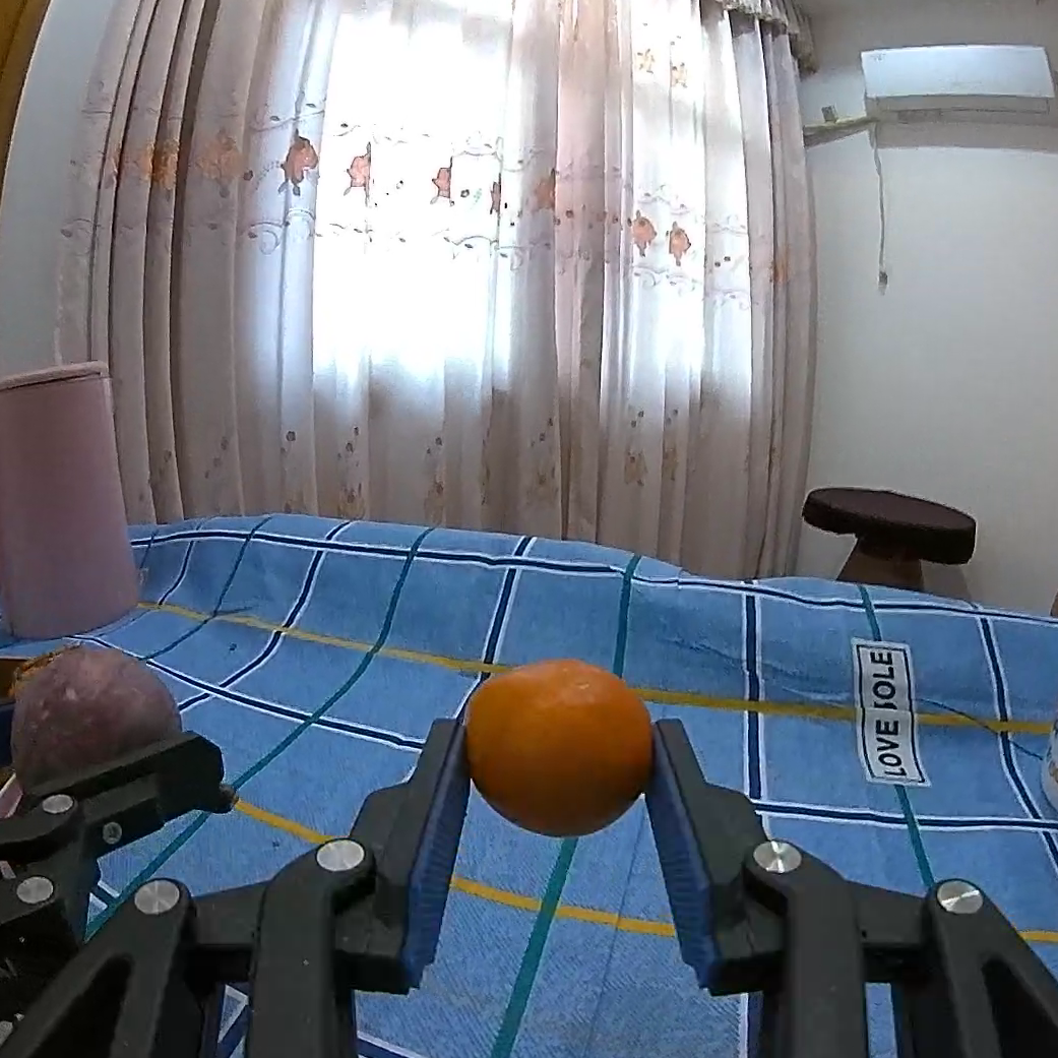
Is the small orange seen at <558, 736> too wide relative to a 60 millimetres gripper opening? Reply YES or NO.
NO
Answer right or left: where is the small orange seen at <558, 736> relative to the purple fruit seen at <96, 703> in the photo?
right
